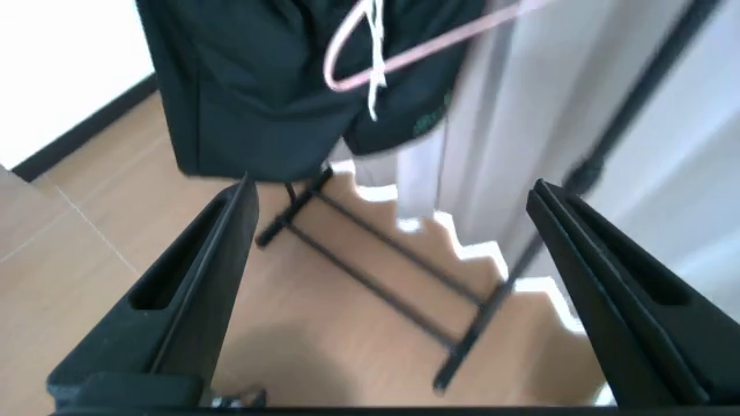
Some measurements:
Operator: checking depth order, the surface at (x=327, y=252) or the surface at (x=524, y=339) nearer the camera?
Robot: the surface at (x=524, y=339)
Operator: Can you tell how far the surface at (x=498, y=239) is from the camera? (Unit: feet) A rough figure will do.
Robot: 4 feet
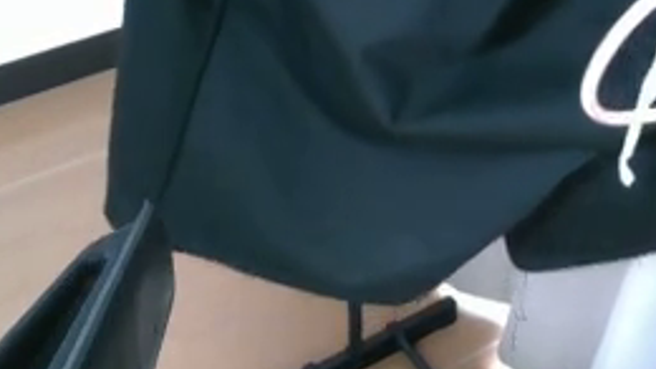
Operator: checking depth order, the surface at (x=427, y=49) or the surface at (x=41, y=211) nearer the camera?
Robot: the surface at (x=427, y=49)
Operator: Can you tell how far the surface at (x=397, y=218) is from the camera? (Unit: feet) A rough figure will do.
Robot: 2 feet
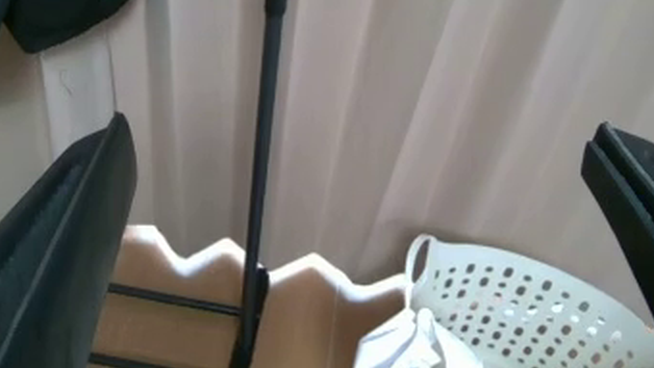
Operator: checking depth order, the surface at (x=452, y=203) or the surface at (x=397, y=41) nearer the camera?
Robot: the surface at (x=397, y=41)
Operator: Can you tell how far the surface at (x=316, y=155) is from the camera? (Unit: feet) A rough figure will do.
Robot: 4 feet
